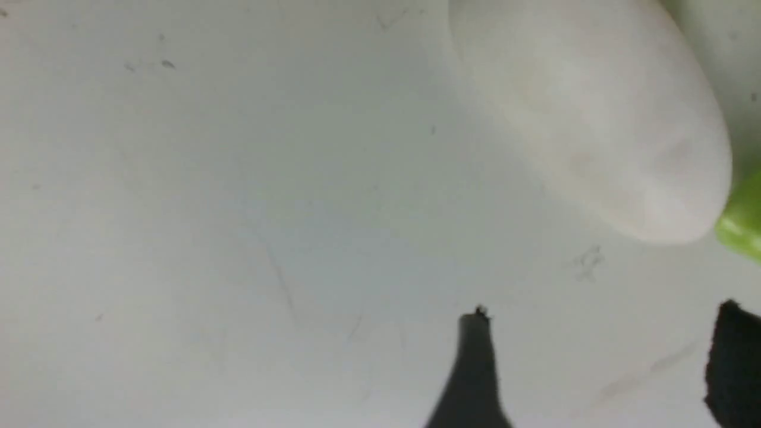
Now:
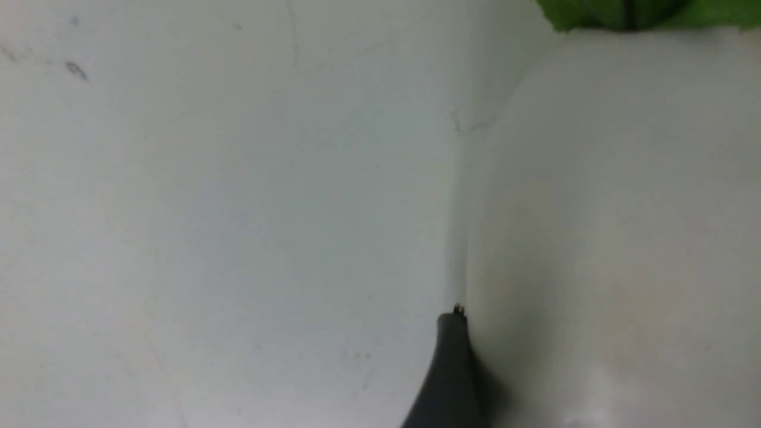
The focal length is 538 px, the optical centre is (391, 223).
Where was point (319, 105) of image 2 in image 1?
[294, 52]
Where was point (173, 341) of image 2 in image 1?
[259, 224]
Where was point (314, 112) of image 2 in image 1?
[293, 57]
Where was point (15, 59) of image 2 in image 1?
[122, 83]
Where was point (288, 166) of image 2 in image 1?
[289, 93]
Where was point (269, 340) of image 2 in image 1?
[314, 204]
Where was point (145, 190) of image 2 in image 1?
[215, 136]
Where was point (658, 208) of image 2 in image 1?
[479, 31]
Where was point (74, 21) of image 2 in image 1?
[148, 51]
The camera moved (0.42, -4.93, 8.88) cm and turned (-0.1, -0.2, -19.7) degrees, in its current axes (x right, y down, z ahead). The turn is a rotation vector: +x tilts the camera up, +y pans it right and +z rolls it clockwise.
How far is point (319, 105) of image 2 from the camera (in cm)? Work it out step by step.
Same point in image 1: (294, 52)
Lens distortion: small
Corrected for the turn = (294, 52) rotated by (0.1, 0.2, 19.7) degrees = (359, 29)
Parallax in y = 29 - 105 = -76 px
Pixels from centre = 29 - 223 = -194 px
Depth = (focal length * move down - pixels from centre * move ahead) / parallax = (538 * (-4.93) - (-194) * 8.88) / (-76) = (-2652.34 - (-1722.72)) / (-76) = -929.62 / (-76) = 12.2 cm
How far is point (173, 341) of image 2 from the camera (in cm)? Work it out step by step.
Same point in image 1: (259, 224)
Lens distortion: small
Corrected for the turn = (259, 224) rotated by (0.1, 0.2, 19.7) degrees = (268, 179)
Parallax in y = 179 - 341 = -162 px
Pixels from centre = 179 - 223 = -44 px
Depth = (focal length * move down - pixels from centre * move ahead) / parallax = (538 * (-4.93) - (-44) * 8.88) / (-162) = (-2652.34 - (-390.72)) / (-162) = -2261.62 / (-162) = 14.0 cm
